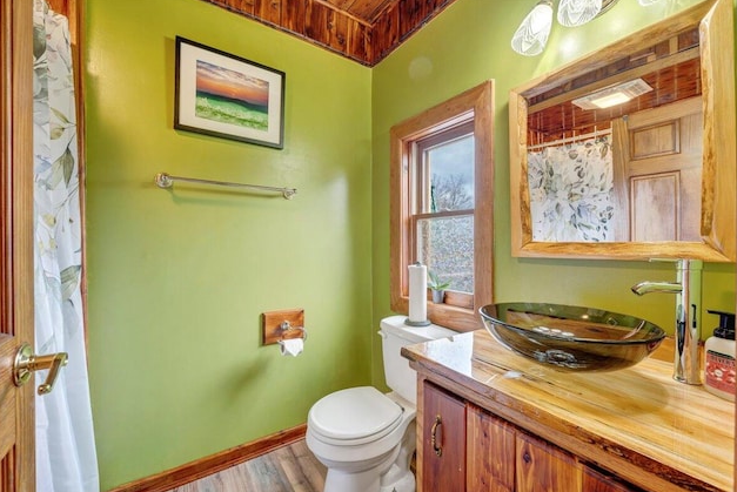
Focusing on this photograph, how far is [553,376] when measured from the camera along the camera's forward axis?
0.78 metres

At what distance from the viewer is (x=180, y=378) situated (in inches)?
60.9

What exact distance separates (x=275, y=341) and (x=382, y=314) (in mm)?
666

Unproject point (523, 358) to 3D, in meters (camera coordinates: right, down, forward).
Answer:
(0.44, 0.32, 0.88)

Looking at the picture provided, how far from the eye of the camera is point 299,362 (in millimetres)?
1871

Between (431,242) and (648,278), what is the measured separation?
1.02 metres

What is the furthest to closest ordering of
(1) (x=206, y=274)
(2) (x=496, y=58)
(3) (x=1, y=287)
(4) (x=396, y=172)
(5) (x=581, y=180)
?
(4) (x=396, y=172) > (1) (x=206, y=274) > (2) (x=496, y=58) > (5) (x=581, y=180) > (3) (x=1, y=287)

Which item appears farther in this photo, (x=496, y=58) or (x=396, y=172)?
(x=396, y=172)

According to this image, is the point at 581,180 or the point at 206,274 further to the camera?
the point at 206,274

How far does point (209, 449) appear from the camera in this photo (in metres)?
1.62

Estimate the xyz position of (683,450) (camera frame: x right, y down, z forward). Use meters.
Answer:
(0.51, 0.33, 0.51)

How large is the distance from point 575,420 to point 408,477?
3.79 feet

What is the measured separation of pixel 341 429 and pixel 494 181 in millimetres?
1214

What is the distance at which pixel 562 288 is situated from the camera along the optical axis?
44.9 inches

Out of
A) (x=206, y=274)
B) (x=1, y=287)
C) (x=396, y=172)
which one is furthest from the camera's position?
(x=396, y=172)

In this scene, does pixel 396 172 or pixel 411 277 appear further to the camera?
pixel 396 172

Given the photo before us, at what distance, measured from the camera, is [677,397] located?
68 centimetres

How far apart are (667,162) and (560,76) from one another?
46cm

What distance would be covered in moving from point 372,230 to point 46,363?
1697 millimetres

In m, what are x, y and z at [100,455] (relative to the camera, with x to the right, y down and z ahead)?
(-1.17, 0.92, 1.39)

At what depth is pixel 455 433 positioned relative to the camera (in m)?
0.81

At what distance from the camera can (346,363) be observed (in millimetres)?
2043

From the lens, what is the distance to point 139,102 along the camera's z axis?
1449mm
